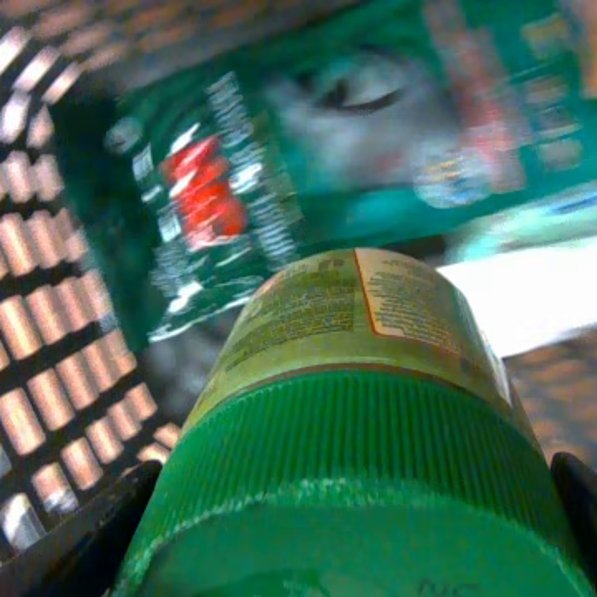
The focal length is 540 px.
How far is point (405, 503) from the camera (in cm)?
6.3
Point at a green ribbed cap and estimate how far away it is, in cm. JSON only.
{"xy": [354, 483], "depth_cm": 6.1}
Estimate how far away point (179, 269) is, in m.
0.30
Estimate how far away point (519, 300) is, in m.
0.30
